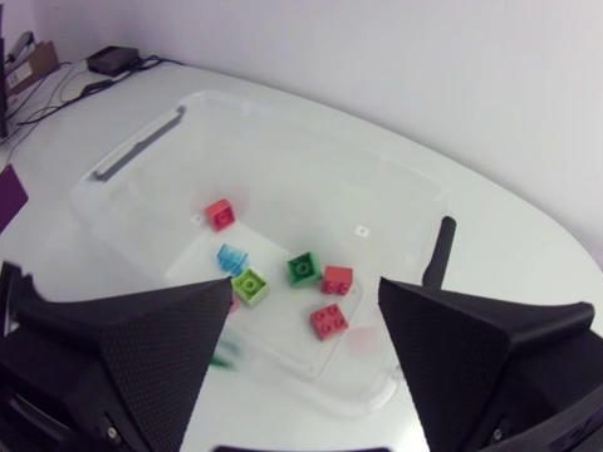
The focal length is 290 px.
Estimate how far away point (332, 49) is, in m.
0.504
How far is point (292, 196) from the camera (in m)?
0.302
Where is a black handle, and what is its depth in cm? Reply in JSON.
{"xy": [436, 269], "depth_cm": 16.1}
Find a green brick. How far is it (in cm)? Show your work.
Pixel: (304, 269)
Edges: (289, 275), (318, 264)
Size in pixels = sqrt((318 - 289)**2 + (275 - 264)**2) = 31 px
True size ~ 3.7 cm
Distance = focal length * true size / size in pixels = 290 * 3.7 / 31 = 34.6 cm
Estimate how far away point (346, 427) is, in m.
0.236
